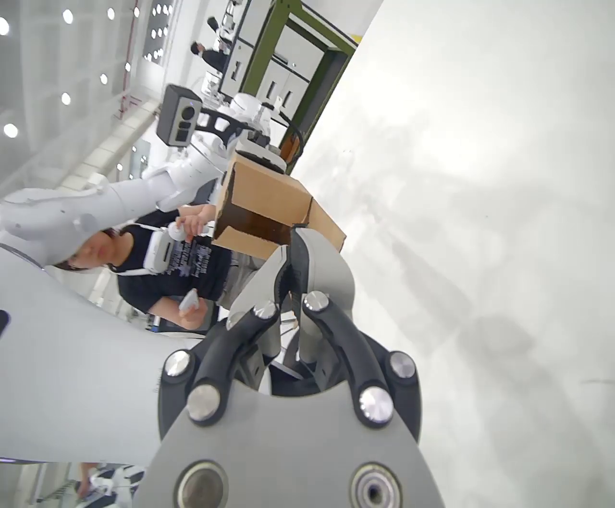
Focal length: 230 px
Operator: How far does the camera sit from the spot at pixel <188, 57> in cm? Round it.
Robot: 487 cm
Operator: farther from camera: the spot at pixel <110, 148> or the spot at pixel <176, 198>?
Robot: the spot at pixel <110, 148>
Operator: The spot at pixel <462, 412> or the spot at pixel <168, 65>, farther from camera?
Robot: the spot at pixel <168, 65>
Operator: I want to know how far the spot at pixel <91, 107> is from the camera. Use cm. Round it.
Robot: 442 cm
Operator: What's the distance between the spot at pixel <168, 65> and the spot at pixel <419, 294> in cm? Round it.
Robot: 689 cm
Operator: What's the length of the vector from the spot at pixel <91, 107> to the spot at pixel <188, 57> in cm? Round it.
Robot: 228 cm
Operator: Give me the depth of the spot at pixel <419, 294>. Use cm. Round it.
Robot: 25 cm
